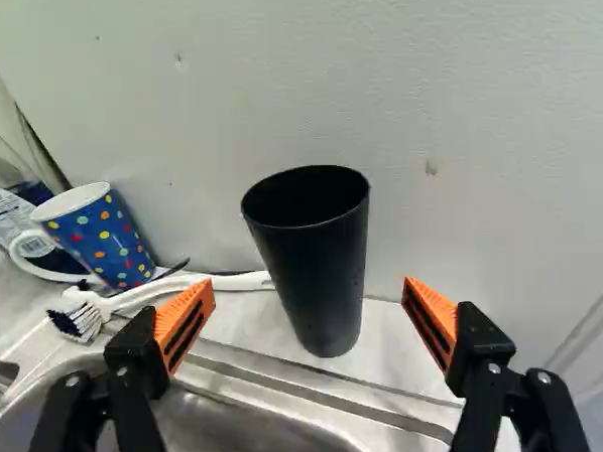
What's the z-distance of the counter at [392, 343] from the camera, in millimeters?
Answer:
About 239 millimeters
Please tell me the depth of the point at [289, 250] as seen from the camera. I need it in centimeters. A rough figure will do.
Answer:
About 15 centimeters
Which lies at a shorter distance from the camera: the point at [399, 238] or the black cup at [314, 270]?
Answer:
The black cup at [314, 270]
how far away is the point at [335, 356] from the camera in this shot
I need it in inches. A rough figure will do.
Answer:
About 9 inches
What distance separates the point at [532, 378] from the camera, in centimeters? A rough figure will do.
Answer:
About 10 centimeters
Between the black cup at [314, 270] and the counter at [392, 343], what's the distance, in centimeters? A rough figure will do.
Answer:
About 15 centimeters
